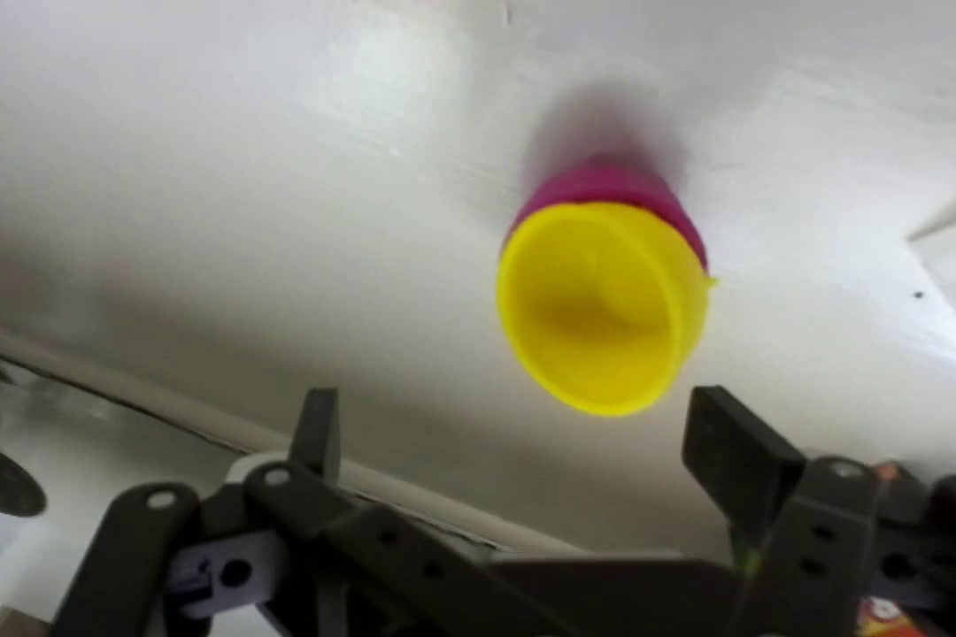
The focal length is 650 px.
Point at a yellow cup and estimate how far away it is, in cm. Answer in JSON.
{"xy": [604, 281], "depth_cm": 18.0}
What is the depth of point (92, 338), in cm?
32.5
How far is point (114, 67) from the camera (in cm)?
22.4
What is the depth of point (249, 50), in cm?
20.7
